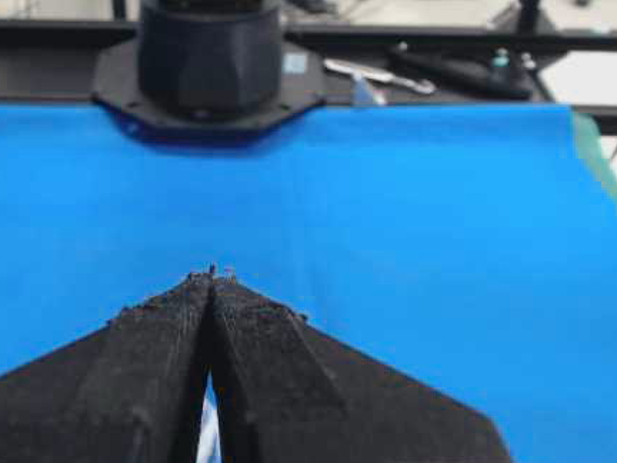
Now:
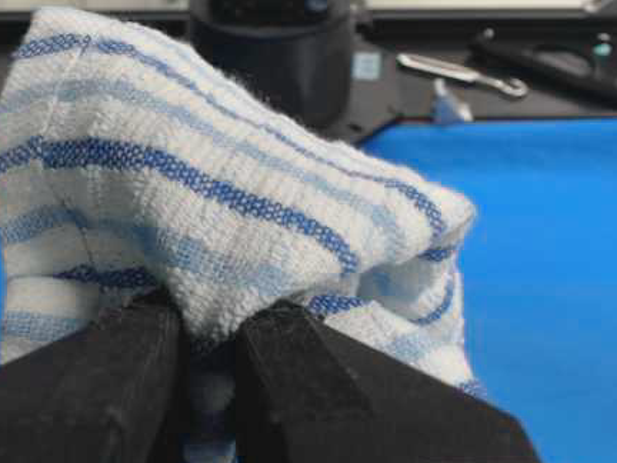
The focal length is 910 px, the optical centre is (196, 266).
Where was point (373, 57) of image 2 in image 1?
[301, 57]
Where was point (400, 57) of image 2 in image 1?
[325, 62]
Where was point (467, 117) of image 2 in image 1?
[382, 102]
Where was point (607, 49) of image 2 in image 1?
[505, 60]
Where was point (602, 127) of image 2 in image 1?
[496, 112]
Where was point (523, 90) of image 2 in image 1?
[431, 89]
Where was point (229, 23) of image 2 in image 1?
[176, 11]
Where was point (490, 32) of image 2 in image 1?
[404, 45]
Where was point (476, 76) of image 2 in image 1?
[391, 77]
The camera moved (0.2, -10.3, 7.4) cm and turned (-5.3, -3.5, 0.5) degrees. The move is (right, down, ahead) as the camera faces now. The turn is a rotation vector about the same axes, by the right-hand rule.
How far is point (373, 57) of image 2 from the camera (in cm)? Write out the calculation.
Same point in image 1: (301, 57)
Lens distortion: small
Without the rotation = (301, 57) rotated by (5.3, 3.5, -0.5) degrees = (359, -37)
Shift in y = -37 - 57 = -94 px
Pixels from centre = -37 - 266 = -303 px
Depth = (focal length × move down - pixels from centre × move ahead) / shift = (910 × (-10.3) - (-303) × 7.4) / (-94) = (-9373 - (-2242.2)) / (-94) = -7130.8 / (-94) = 75.9 cm
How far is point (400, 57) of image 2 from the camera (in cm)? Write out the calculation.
Same point in image 1: (325, 62)
Lens distortion: small
Without the rotation = (325, 62) rotated by (5.3, 3.5, -0.5) degrees = (384, -33)
Shift in y = -33 - 57 = -90 px
Pixels from centre = -33 - 266 = -299 px
Depth = (focal length × move down - pixels from centre × move ahead) / shift = (910 × (-10.3) - (-299) × 7.4) / (-90) = (-9373 - (-2212.6)) / (-90) = -7160.4 / (-90) = 79.6 cm
